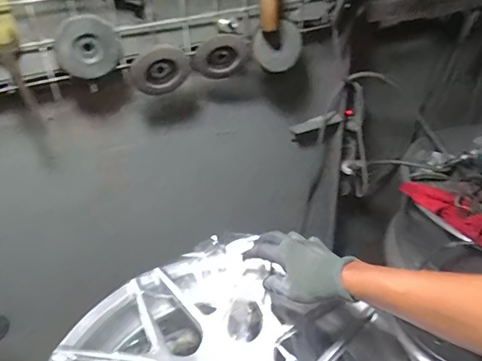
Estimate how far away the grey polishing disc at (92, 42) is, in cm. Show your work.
Edge pixels: (53, 46), (121, 46)
Real size ≈ 9.8 cm
Size in the image = 121 − 53 = 68 px
Focal length ≈ 420 px
Distance from the camera = focal length × real size / size in the image = 420 × 9.8 / 68 = 60.5 cm
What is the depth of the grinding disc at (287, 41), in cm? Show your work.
Edge pixels: (282, 20), (282, 72)
Real size ≈ 9.2 cm
Size in the image = 72 − 20 = 52 px
Distance from the camera = focal length × real size / size in the image = 420 × 9.2 / 52 = 74.3 cm
